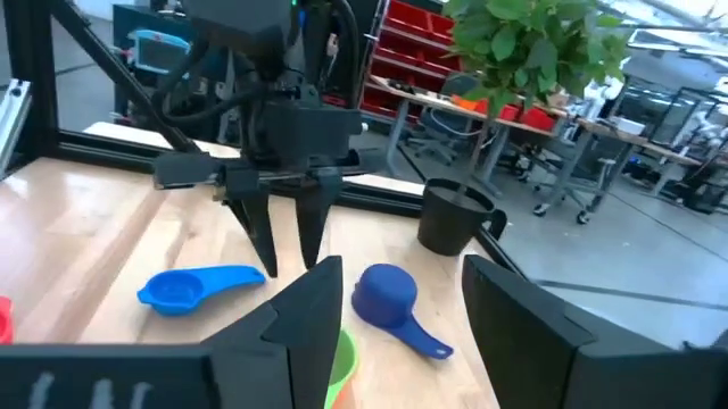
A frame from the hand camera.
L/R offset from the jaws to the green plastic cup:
2.8 cm left
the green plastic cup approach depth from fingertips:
14.0 cm
